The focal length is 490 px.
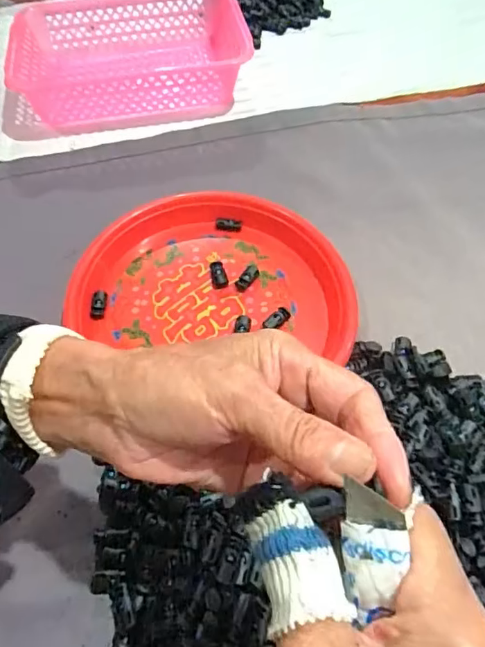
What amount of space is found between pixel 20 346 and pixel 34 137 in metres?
0.483

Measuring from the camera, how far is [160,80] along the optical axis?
1.825 ft

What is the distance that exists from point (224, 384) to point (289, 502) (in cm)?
4.4

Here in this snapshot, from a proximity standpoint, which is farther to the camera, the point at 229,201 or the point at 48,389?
the point at 229,201

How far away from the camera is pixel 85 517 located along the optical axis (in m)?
0.375

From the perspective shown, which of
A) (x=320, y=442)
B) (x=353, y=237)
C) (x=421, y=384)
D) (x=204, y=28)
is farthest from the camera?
(x=204, y=28)

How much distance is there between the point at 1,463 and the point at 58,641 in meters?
0.183

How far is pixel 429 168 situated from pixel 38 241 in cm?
48.1

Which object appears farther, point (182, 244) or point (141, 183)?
point (141, 183)

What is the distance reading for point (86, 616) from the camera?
0.347 m

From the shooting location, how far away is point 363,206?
559 millimetres

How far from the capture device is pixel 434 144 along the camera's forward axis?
1.960 feet

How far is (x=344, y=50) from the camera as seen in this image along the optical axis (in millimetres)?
727

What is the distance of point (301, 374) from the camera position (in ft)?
0.681

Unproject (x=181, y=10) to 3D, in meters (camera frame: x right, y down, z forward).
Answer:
(-0.090, -0.470, 0.677)

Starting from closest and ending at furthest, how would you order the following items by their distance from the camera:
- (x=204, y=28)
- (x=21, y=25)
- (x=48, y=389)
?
1. (x=48, y=389)
2. (x=21, y=25)
3. (x=204, y=28)

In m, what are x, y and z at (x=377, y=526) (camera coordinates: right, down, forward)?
(0.041, 0.062, 0.170)

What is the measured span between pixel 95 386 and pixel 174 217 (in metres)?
0.332

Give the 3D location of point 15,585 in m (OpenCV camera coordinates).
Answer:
(-0.158, 0.178, 0.348)

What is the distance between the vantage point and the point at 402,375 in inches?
16.83

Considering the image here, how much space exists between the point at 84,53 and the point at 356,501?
750 mm

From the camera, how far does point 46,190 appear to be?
1.822ft

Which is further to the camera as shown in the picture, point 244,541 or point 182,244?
point 182,244
